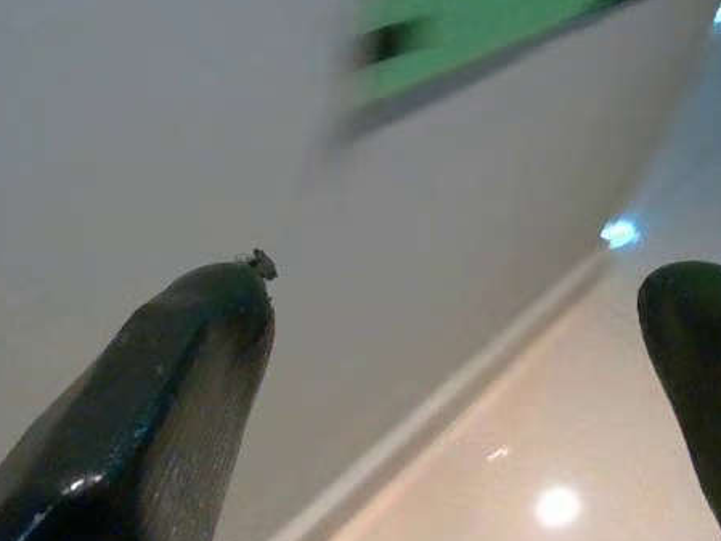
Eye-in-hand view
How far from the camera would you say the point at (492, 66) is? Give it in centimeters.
41.0 cm or so.
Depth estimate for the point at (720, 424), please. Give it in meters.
About 0.077 m.
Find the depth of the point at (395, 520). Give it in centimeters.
88.9 cm from the camera.
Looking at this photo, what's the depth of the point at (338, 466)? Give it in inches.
Estimated at 29.3 in.
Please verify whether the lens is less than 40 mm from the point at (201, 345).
Nope.
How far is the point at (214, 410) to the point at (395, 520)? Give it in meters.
Roughly 0.871 m in a straight line.
